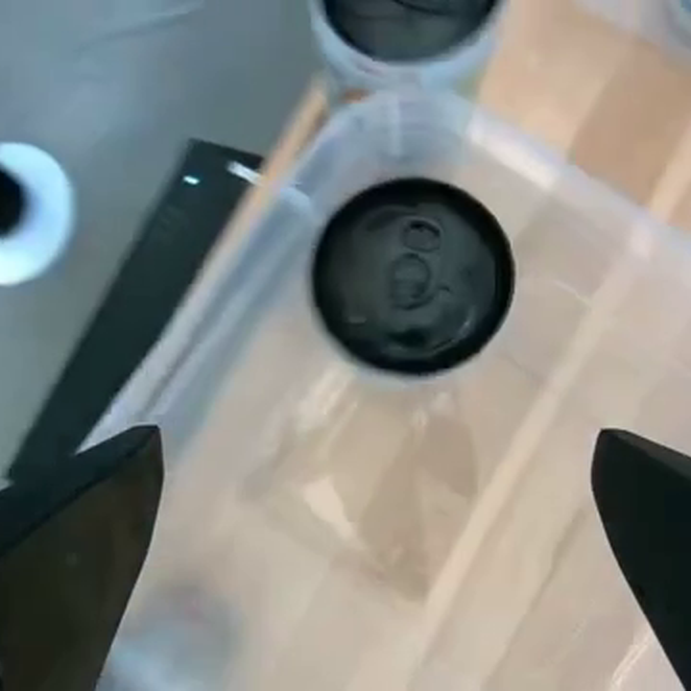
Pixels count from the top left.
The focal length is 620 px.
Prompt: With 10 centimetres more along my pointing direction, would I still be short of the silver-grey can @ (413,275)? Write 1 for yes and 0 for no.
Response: 0

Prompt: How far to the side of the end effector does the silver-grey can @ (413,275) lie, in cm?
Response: Estimate: 2 centimetres right.

